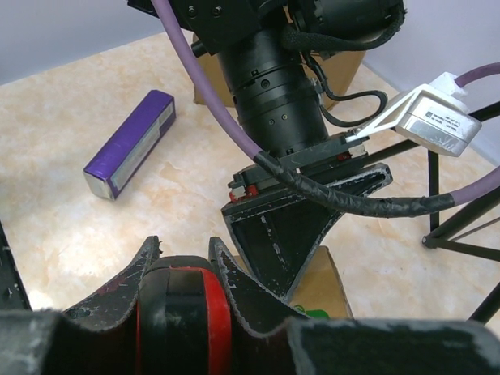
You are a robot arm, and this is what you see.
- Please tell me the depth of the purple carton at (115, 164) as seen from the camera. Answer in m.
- Roughly 0.476 m.
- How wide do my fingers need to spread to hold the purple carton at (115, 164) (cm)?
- The purple carton at (115, 164): about 5.7 cm.
